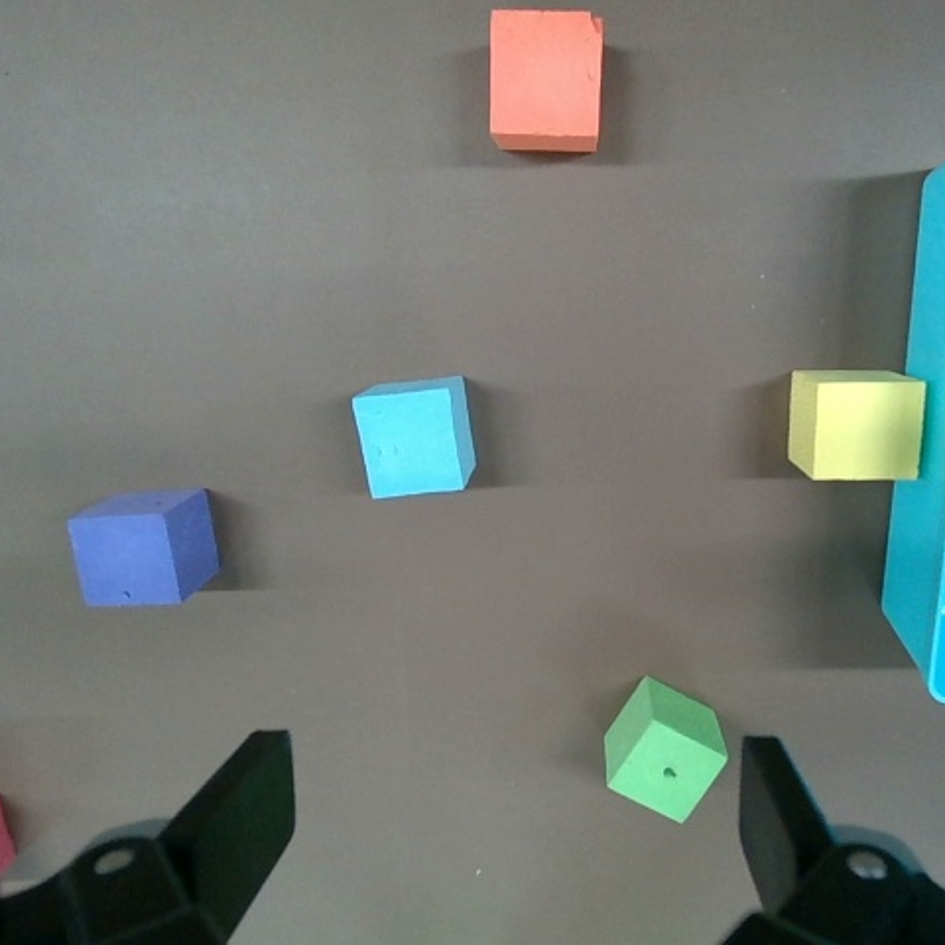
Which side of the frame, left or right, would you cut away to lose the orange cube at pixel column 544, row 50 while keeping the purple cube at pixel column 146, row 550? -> Right
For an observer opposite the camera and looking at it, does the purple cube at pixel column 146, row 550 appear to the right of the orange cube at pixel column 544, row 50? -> Yes
